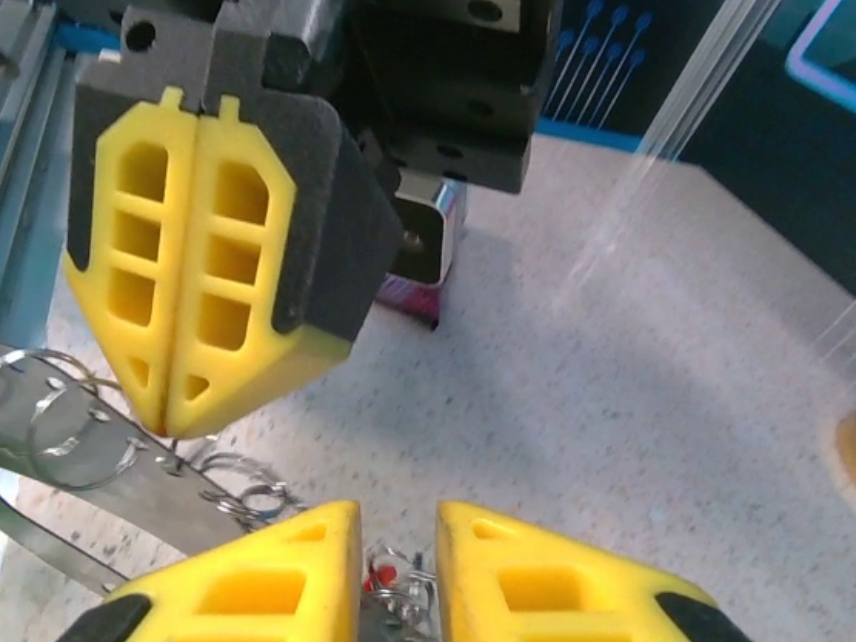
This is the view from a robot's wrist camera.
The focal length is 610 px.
[request] From what the wrist cam shows, up or down to be dead-on the red key at pixel (385, 573)?
1: up
2: down
[reply] 2: down
[request] Is the red key at pixel (385, 573) still farther away than 220 mm along the line the tool tip is pointing?
1: Yes
2: No
[reply] 2: No
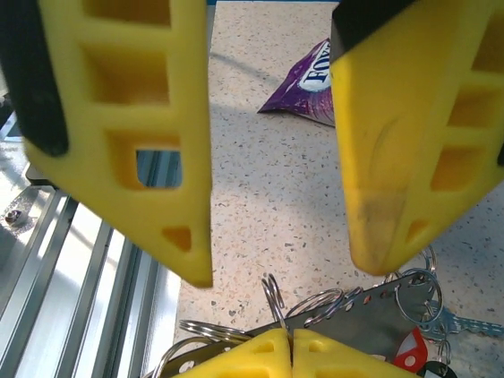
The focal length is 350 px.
[request] From what the wrist cam shows, up or down to be dead-on the purple snack packet at pixel (309, 85)?
1: down
2: up
[reply] 2: up
[request] Is the purple snack packet at pixel (309, 85) still farther away than 500 mm along the line the tool tip is pointing?
1: No
2: Yes
[reply] 1: No
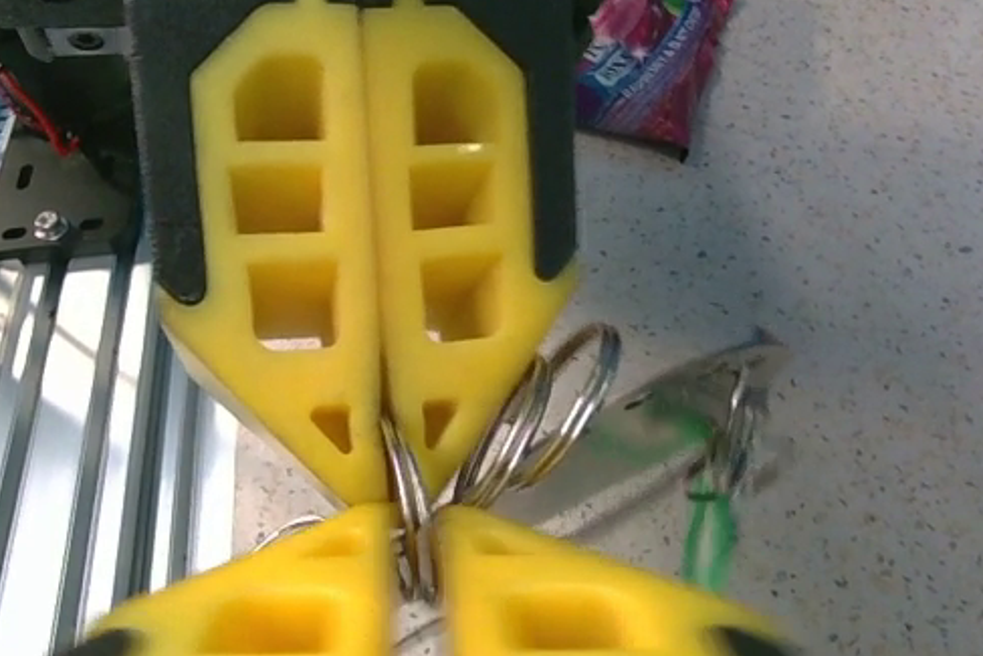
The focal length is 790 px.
[request] Is the purple packet still farther away than 500 mm along the line the tool tip is pointing?
1: Yes
2: No
[reply] 2: No
